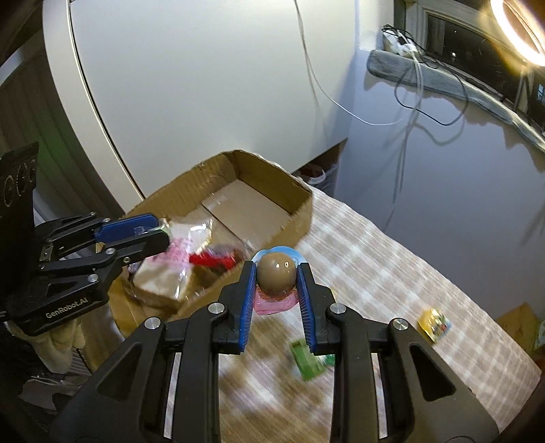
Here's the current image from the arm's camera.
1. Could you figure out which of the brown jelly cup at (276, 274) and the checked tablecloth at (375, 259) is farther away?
the checked tablecloth
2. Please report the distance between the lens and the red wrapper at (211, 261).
0.188 meters
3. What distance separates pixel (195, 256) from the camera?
0.196 meters
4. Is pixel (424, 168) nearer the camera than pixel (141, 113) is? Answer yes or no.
no
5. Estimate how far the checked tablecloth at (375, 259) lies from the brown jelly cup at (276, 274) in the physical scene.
0.174 meters
